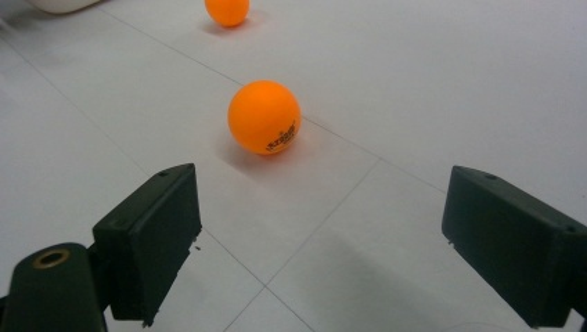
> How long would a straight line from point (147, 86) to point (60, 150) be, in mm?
Roughly 74 mm
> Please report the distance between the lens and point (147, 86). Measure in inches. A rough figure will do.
Roughly 9 in
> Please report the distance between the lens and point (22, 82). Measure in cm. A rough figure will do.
Roughly 25 cm
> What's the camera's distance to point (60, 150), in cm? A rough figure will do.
Roughly 19 cm
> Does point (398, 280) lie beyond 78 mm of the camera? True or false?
True
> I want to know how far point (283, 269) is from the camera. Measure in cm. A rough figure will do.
Roughly 13 cm
